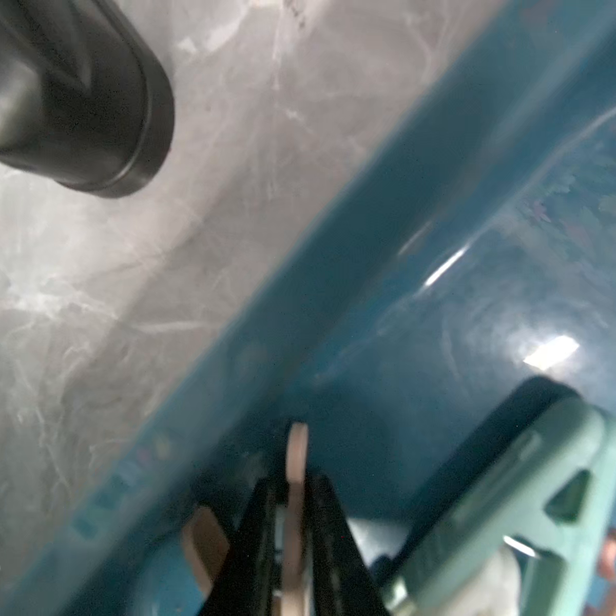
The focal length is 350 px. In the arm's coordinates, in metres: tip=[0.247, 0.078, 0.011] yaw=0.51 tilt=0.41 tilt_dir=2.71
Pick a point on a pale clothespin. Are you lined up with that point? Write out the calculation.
Pale clothespin: at (297, 443)
Spot straight below the gripper: (287, 493)
Error right in the image ~ 0.003 m
Error up in the image ~ 0.016 m
Image right, in the arm's axes = (cos(yaw), sin(yaw)) = (cos(0.51), sin(0.51)) = (0.873, 0.488)
Image up, in the arm's axes = (-sin(yaw), cos(yaw)) = (-0.488, 0.873)
Move = error right * image right + error up * image up = 0.003 * (0.873, 0.488) + 0.016 * (-0.488, 0.873) = (-0.005, 0.015) m
Goal = tip + move = (0.247, 0.078) + (-0.005, 0.015) = (0.242, 0.093) m
Distance to move = sqrt((-0.005)**2 + 0.015**2) = 0.016 m
Lined up (within 0.02 m)? 0.016 < 0.02, so yes
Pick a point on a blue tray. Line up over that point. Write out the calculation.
Blue tray: at (442, 240)
Spot straight below the gripper: (287, 493)
Error right in the image ~ 0.036 m
Error up in the image ~ 0.065 m
Image right, in the arm's axes = (cos(yaw), sin(yaw)) = (cos(0.51), sin(0.51)) = (0.873, 0.488)
Image up, in the arm's axes = (-sin(yaw), cos(yaw)) = (-0.488, 0.873)
Move = error right * image right + error up * image up = 0.036 * (0.873, 0.488) + 0.065 * (-0.488, 0.873) = (0.000, 0.074) m
Goal = tip + move = (0.247, 0.078) + (0.000, 0.074) = (0.247, 0.152) m
Distance to move = sqrt(0.000**2 + 0.074**2) = 0.074 m
Already lined up (within 0.02 m)? 0.074 >= 0.02, so no
